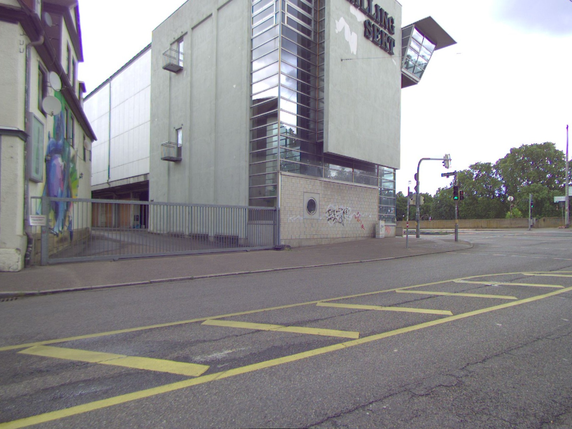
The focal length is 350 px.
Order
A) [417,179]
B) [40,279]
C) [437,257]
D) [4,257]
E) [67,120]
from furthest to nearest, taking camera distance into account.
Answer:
[417,179]
[67,120]
[437,257]
[4,257]
[40,279]

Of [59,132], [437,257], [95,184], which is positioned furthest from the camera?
[95,184]

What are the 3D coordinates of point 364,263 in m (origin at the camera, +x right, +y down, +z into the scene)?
(2.54, 1.52, 11.41)

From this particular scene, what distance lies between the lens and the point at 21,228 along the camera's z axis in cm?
995

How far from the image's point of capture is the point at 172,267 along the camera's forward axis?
10.3 metres

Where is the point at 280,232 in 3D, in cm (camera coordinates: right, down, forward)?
(-28, 86, 1770)

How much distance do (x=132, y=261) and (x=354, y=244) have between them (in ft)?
35.1

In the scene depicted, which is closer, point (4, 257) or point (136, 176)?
point (4, 257)

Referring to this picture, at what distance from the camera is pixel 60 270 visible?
926 cm

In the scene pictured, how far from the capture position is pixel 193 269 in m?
10.1

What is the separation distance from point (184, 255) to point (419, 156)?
67.5 ft

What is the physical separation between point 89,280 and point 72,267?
184 centimetres

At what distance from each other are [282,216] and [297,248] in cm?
244

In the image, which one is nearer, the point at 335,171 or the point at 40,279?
the point at 40,279

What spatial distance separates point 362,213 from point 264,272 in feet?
48.3

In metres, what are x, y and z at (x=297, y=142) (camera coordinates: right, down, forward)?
(0.63, -3.95, 20.03)

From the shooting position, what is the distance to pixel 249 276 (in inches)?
357

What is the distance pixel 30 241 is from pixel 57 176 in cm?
496

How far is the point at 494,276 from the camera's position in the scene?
866cm

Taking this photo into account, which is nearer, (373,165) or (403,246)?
(403,246)

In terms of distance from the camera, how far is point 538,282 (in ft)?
25.9

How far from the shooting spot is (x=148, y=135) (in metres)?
27.5

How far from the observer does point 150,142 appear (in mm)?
27230
